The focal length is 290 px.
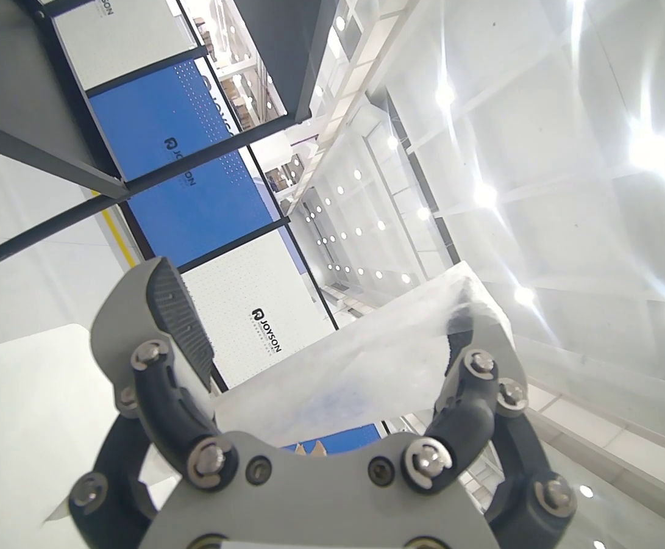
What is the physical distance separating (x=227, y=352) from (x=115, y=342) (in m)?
2.438

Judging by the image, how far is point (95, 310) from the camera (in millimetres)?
1414

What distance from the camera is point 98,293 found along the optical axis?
1.490 m

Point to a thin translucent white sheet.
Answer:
(376, 350)

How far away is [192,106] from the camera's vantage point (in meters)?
2.121

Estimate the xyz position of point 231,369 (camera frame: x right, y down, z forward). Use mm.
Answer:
(-812, 770, 2324)

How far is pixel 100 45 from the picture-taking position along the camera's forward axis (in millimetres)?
1923

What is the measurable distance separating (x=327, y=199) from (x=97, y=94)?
6.856m

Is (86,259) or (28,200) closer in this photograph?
(28,200)

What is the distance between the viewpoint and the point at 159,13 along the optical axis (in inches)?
78.39

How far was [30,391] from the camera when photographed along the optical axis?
301 mm

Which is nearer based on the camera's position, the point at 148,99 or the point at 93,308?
the point at 93,308

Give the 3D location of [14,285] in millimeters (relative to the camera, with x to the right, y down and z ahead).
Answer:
(-1218, 46, 1006)

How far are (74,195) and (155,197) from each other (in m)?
0.534

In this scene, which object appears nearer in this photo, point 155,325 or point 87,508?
point 87,508

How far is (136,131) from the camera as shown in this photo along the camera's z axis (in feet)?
6.745

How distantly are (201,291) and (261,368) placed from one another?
0.789 metres

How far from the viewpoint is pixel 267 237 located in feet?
7.602
